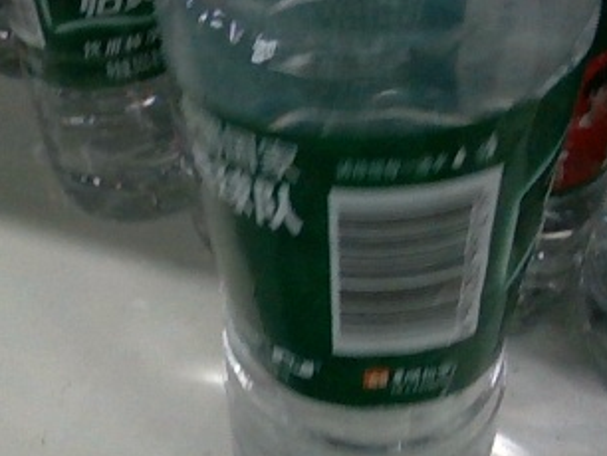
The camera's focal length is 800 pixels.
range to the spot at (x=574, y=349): 24.2 centimeters
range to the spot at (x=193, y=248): 28.3 centimeters
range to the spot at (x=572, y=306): 24.0 centimeters
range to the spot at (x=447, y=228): 10.2 centimeters
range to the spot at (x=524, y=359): 24.1 centimeters
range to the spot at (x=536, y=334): 24.7 centimeters
